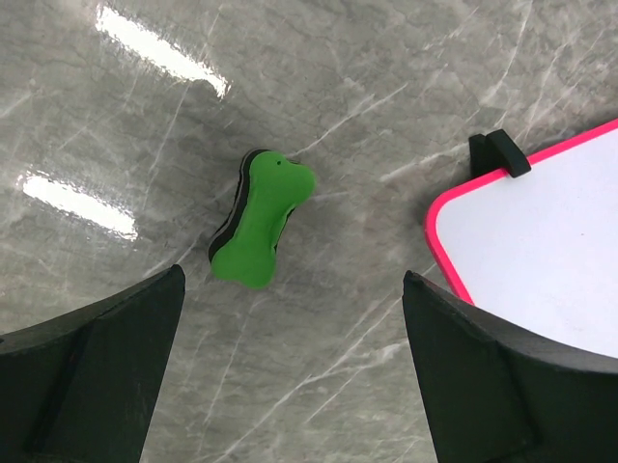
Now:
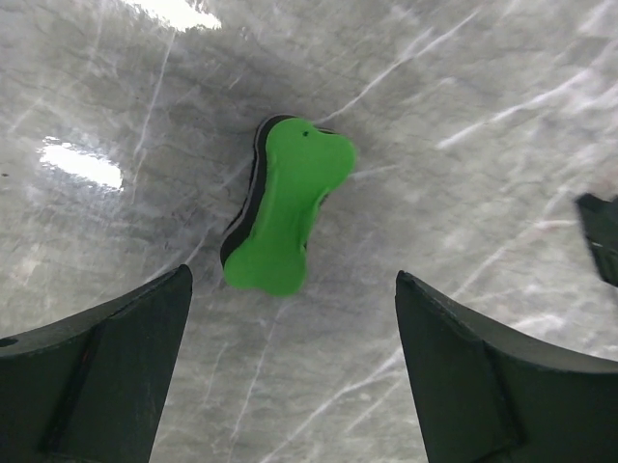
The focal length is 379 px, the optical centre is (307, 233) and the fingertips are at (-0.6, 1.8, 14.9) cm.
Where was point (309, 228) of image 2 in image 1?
[279, 234]
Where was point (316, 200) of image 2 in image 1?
[285, 212]
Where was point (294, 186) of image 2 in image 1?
[269, 201]
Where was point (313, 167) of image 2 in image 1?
[283, 187]
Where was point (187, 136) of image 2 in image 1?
[190, 160]
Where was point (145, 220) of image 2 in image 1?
[151, 223]
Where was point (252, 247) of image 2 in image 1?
[234, 246]
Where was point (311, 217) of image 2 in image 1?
[281, 225]
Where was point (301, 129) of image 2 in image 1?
[276, 159]
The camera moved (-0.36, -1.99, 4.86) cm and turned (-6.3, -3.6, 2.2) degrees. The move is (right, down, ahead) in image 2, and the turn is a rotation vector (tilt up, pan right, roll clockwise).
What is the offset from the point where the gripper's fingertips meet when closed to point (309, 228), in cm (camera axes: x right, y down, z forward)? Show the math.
Match in image 1: (279, 234)
Lens distortion: small
Without the rotation = (279, 234) rotated by (6.3, 3.6, -2.2) degrees = (302, 193)
Parallax in y = 193 - 228 = -35 px
Pixels from centre = 193 - 233 = -40 px
Depth = (focal length * move down - pixels from centre * move ahead) / parallax = (379 * (-1.99) - (-40) * 4.86) / (-35) = (-754.21 - (-194.4)) / (-35) = -559.81 / (-35) = 16.0 cm
Right of the camera = (x - centre x) * depth / focal length = (309 - 307) * 16.0 / 379 = 0.1 cm
Down from the camera = (y - centre y) * depth / focal length = (228 - 233) * 16.0 / 379 = -0.2 cm
From the fingertips = (right, down, depth) - fingertips = (0.1, -0.2, 16.0) - (-0.6, 1.8, 14.9) = (0.7, -2.0, 1.1) cm
Would the fingertips close on that exact spot? no
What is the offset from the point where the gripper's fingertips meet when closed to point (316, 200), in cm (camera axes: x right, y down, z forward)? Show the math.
Match in image 1: (285, 212)
Lens distortion: small
Without the rotation = (285, 212) rotated by (6.3, 3.6, -2.2) degrees = (307, 170)
Parallax in y = 170 - 200 = -30 px
Pixels from centre = 170 - 233 = -63 px
Depth = (focal length * move down - pixels from centre * move ahead) / parallax = (379 * (-1.99) - (-63) * 4.86) / (-30) = (-754.21 - (-306.18)) / (-30) = -448.03 / (-30) = 14.9 cm
Right of the camera = (x - centre x) * depth / focal length = (316 - 307) * 14.9 / 379 = 0.4 cm
Down from the camera = (y - centre y) * depth / focal length = (200 - 233) * 14.9 / 379 = -1.3 cm
From the fingertips = (right, down, depth) - fingertips = (0.4, -1.3, 14.9) - (-0.6, 1.8, 14.9) = (1.0, -3.1, 0.0) cm
Would the fingertips close on that exact spot? no
